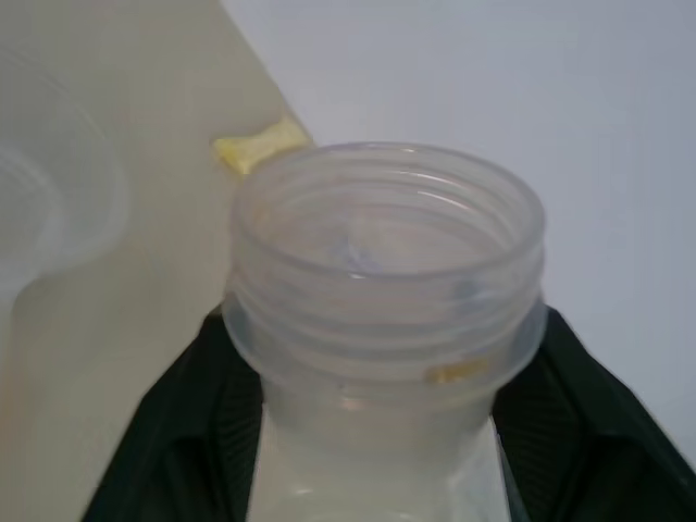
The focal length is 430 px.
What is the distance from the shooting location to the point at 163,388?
6.4 cm

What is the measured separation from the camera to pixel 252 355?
67mm

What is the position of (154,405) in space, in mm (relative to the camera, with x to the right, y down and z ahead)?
(-27, 21, 62)

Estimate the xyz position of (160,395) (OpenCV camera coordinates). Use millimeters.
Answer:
(-27, 20, 63)

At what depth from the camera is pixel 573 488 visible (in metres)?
0.065

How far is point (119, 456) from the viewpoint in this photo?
0.061 meters

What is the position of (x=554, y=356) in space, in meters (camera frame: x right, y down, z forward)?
(0.033, 0.015, 0.066)

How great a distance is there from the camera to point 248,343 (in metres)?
0.067

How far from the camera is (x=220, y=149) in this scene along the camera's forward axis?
0.446m

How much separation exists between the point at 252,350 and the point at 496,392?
0.134 feet

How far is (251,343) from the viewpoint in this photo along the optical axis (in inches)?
2.64

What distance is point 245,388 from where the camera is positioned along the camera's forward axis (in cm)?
6.7

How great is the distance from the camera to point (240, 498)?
0.067m
